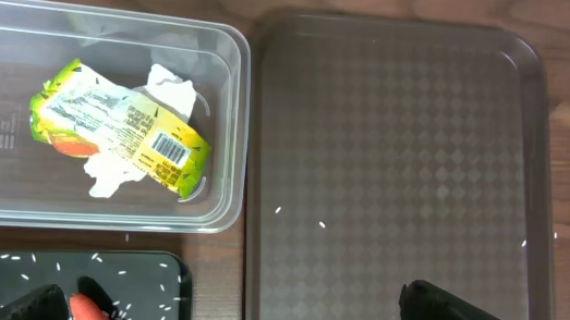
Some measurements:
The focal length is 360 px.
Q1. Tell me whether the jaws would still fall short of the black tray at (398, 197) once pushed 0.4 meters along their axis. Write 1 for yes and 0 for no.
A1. 0

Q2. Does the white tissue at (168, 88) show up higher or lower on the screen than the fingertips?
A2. higher

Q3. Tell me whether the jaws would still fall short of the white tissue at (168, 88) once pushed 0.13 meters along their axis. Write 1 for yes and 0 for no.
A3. 1

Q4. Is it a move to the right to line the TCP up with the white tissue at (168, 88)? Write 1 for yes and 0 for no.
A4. 0

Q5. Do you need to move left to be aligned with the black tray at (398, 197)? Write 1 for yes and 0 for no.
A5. 0

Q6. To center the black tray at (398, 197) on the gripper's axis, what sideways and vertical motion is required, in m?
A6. right by 0.157, then down by 0.095

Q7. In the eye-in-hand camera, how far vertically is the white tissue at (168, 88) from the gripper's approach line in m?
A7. up by 0.010

